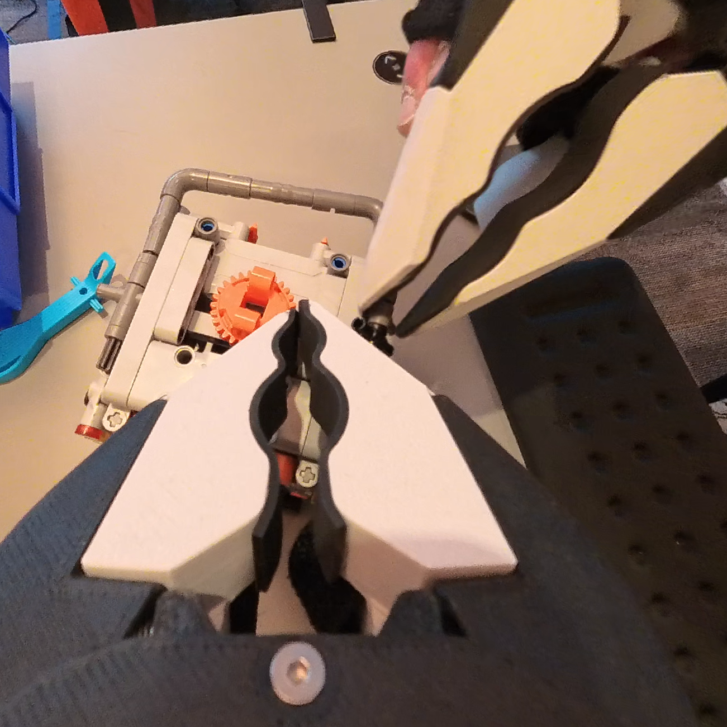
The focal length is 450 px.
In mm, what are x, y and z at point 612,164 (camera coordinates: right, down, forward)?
(63, -52, 128)

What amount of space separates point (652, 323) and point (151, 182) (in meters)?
0.312

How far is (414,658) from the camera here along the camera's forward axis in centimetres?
5.2

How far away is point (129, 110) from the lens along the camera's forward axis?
0.293 m

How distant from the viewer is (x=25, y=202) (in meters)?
0.257

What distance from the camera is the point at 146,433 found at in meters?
0.081

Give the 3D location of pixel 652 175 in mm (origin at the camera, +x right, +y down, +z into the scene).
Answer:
(74, -49, 131)

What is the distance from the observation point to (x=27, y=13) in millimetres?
1570

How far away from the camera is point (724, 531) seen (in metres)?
0.240

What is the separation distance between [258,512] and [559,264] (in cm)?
11.5

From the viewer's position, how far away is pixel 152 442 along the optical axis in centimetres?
8.0

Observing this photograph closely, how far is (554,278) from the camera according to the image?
0.278 metres

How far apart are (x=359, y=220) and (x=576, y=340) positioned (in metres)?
0.145

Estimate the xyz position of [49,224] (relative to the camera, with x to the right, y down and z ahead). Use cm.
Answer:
(-19.7, -8.6, 25.4)

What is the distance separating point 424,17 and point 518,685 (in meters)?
0.153

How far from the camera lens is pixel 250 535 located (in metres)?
0.067

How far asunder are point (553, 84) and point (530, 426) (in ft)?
0.563
